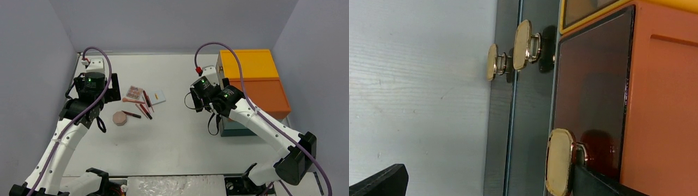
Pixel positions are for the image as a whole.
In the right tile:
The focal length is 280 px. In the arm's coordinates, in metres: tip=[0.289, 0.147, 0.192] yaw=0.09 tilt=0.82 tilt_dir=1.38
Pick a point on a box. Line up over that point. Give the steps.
Box: at (672, 91)
Going straight down, the gripper lands at: (444, 137)
Offset right in the image ~ 0.084 m
Offset up in the image ~ 0.042 m
Image right, in the arm's axes = (cos(yaw), sin(yaw)) = (cos(0.09), sin(0.09)) = (0.996, 0.090)
Image up, in the arm's axes = (-sin(yaw), cos(yaw)) = (-0.090, 0.996)
Move = offset right * image right + offset up * image up = 0.084 * (0.996, 0.090) + 0.042 * (-0.090, 0.996) = (0.080, 0.049) m
Target = tip + move = (0.289, 0.147) + (0.080, 0.049) = (0.369, 0.196) m
Distance to move = sqrt(0.080**2 + 0.049**2) = 0.094 m
Already lined up (within 0.02 m)? 0.094 >= 0.02, so no
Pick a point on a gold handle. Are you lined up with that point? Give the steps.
Gold handle: at (560, 163)
Going straight down, the gripper lands at: (444, 137)
Offset right in the image ~ 0.042 m
Offset up in the image ~ 0.002 m
Image right, in the arm's axes = (cos(yaw), sin(yaw)) = (cos(0.09), sin(0.09)) = (0.996, 0.090)
Image up, in the arm's axes = (-sin(yaw), cos(yaw)) = (-0.090, 0.996)
Move = offset right * image right + offset up * image up = 0.042 * (0.996, 0.090) + 0.002 * (-0.090, 0.996) = (0.042, 0.006) m
Target = tip + move = (0.289, 0.147) + (0.042, 0.006) = (0.331, 0.153) m
Distance to move = sqrt(0.042**2 + 0.006**2) = 0.042 m
Lined up (within 0.02 m)? 0.042 >= 0.02, so no
